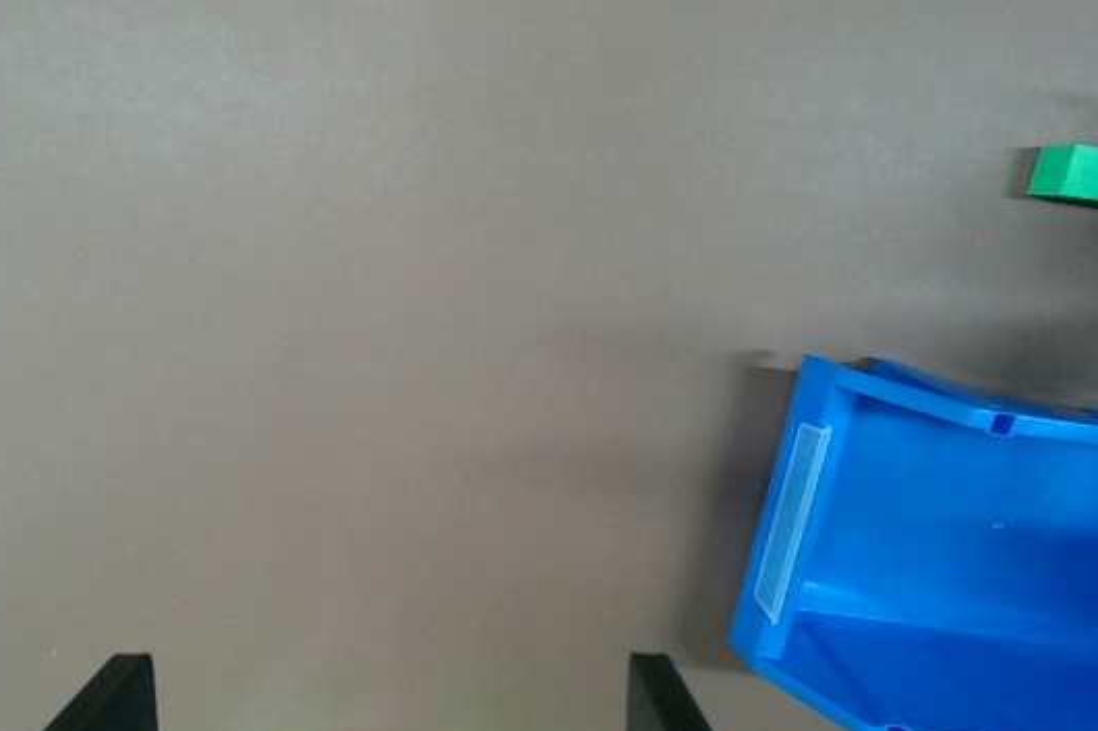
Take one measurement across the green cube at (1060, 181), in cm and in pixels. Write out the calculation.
Physical span ≈ 4.0 cm
Edge pixels: (1060, 145), (1060, 201)
Span in pixels = 201 - 145 = 56 px
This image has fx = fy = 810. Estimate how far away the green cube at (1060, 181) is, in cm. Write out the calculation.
Depth = focal length × physical span / span in pixels = 810 × 4.0 / 56 = 57.9 cm
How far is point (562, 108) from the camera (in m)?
0.588
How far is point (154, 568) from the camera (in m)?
0.698
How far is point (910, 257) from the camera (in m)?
0.608
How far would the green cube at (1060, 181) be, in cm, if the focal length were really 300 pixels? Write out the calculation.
Depth = focal length × physical span / span in pixels = 300 × 4.0 / 56 = 21.4 cm
